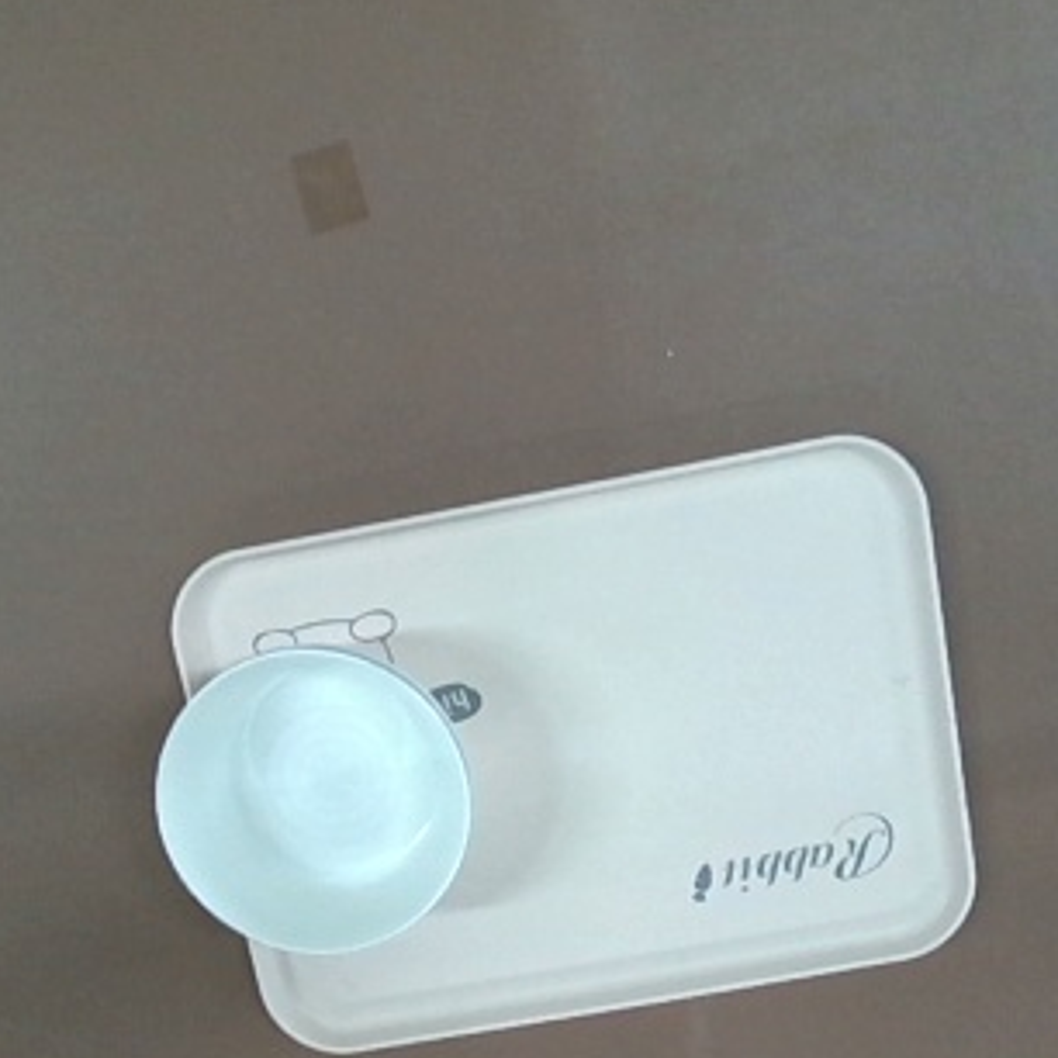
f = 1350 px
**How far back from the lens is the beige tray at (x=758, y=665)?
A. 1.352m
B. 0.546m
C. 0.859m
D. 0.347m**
B

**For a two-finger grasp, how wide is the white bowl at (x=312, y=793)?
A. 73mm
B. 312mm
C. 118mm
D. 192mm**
C

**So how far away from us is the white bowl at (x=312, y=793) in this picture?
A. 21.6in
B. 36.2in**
A

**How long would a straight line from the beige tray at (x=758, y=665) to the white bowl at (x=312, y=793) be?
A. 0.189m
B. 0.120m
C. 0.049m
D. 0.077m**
A

